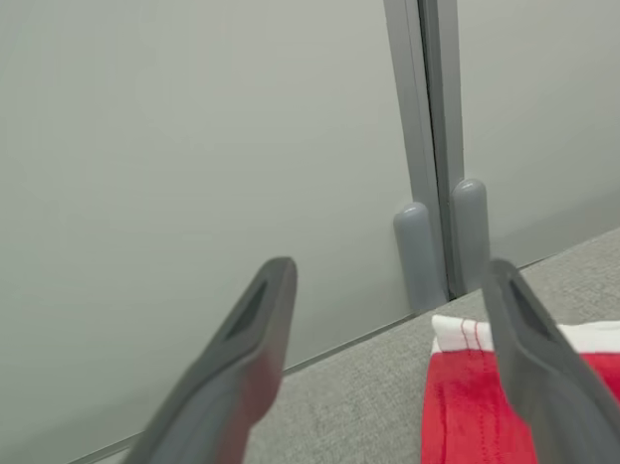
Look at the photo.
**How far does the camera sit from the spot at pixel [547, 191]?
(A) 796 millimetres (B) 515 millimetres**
B

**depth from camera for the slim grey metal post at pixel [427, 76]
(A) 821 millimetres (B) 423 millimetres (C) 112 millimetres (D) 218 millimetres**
B

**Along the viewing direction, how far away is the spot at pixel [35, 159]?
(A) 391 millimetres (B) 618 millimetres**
A

